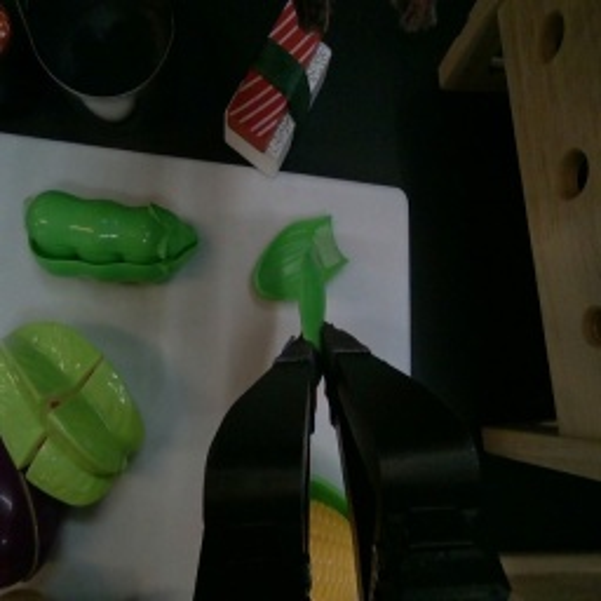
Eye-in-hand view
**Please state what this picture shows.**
The picture shows a black gripper holding a bright green plastic piece above a white board on which several toy vegetables are placed.

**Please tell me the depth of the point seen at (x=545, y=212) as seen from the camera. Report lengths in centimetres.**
Roughly 18.0 centimetres.

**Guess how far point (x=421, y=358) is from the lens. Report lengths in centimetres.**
Roughly 22.5 centimetres.

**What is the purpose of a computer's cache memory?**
Cache memory stores frequently used data so that the processor can access it more quickly.

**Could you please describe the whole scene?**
A white board lies on a dark surface and holds toy food, including a green pea pod, a pale green ribbed vegetable, a dark purple item and a yellow corn piece. A black gripper reaches in from the bottom and grasps a bright green plastic piece. A red and white toy resembling sushi lies beyond the board, and a wooden structure with round holes stands on the right.

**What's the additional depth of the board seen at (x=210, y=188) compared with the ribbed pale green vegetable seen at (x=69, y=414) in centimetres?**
Roughly 6.6 centimetres.

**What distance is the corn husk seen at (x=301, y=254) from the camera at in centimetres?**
Roughly 20.9 centimetres.

